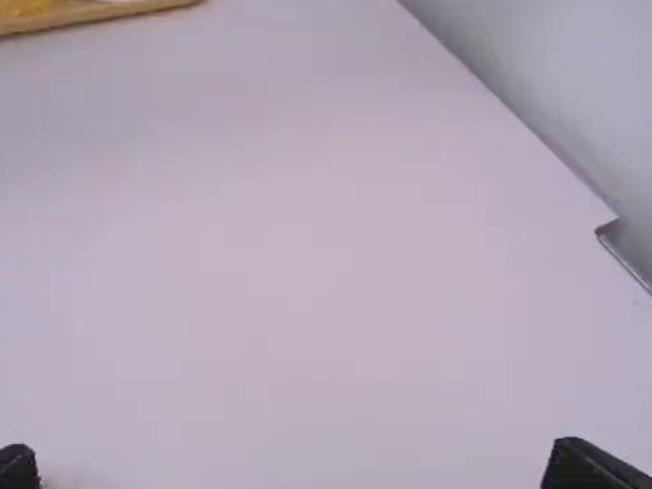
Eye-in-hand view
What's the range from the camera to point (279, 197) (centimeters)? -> 34.9
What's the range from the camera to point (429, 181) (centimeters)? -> 37.9
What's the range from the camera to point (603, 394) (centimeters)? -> 30.0
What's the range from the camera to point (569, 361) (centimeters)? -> 30.9
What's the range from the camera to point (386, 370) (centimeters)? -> 28.7
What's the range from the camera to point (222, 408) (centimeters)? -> 26.1
